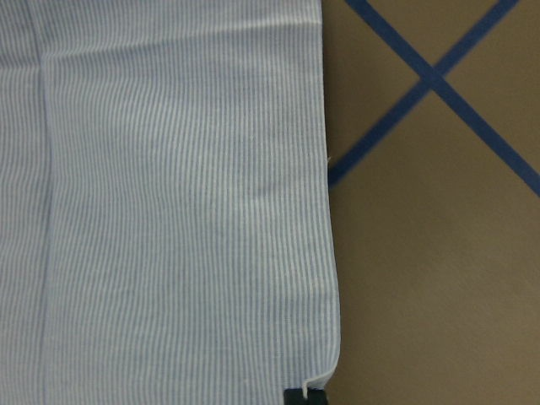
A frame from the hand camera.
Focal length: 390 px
Prompt: What's the range from the camera to the surface at x=345, y=38 (centimeters)? Leave out the unit.
Response: 24

Prompt: How far into the scene is the surface at x=251, y=229, counting from the camera (centimeters)? Leave out the unit.
Response: 21

Prompt: Checking: how far is the surface at x=280, y=377 from the surface at x=345, y=38 (centimeters)? Leave out the unit.
Response: 20

Prompt: Which of these is closer to the viewer: the surface at x=280, y=377 or the surface at x=35, y=76?
Response: surface at x=280, y=377

Prompt: What distance separates the surface at x=328, y=322 from the camera (centimeters)? Leave out the unit.
Response: 19

Prompt: Estimate the real-world distance between the surface at x=35, y=76 and the surface at x=328, y=322. I need it in centimeters. Leave out the unit.
Response: 22

